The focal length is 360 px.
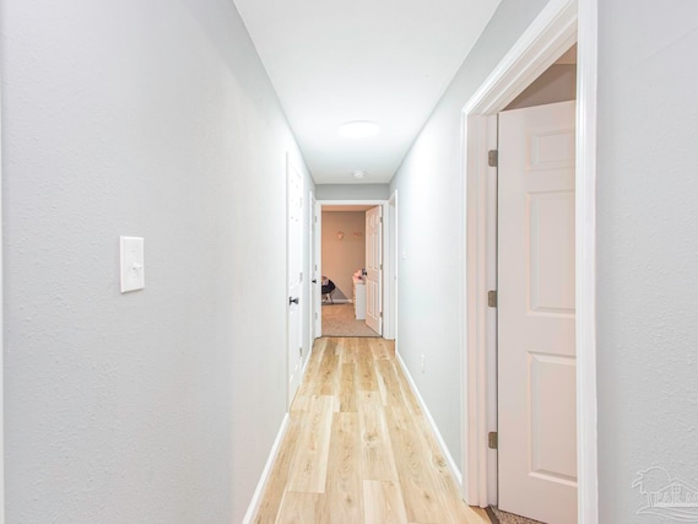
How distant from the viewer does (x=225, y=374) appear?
137 cm

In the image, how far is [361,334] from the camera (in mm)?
5482

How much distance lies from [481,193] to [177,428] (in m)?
1.65

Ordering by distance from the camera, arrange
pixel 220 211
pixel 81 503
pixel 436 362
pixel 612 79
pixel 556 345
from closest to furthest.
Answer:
1. pixel 81 503
2. pixel 612 79
3. pixel 220 211
4. pixel 556 345
5. pixel 436 362

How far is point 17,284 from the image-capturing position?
1.65 ft

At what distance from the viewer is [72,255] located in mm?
605

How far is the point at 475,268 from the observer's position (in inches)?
72.5

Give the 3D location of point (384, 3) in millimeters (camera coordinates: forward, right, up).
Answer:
(1479, 144, 1066)

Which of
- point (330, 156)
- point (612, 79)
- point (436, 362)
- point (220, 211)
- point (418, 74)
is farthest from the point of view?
point (330, 156)

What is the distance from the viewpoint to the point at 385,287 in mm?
5240

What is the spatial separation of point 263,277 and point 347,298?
7130mm

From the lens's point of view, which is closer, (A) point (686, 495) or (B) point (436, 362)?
(A) point (686, 495)

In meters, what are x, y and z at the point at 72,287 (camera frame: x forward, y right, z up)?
(0.61, -0.49, -0.05)

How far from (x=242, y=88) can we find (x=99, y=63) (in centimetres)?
101

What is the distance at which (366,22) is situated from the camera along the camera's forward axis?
62.9 inches

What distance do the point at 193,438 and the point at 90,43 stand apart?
3.47ft

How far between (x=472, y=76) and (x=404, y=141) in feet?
5.00

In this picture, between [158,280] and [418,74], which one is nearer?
[158,280]

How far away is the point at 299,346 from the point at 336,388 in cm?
53

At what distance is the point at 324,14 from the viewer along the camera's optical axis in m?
1.53

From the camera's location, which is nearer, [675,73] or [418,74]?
[675,73]

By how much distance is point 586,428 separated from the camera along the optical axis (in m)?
0.96

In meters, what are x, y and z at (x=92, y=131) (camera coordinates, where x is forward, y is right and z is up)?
(0.64, -0.48, 0.24)
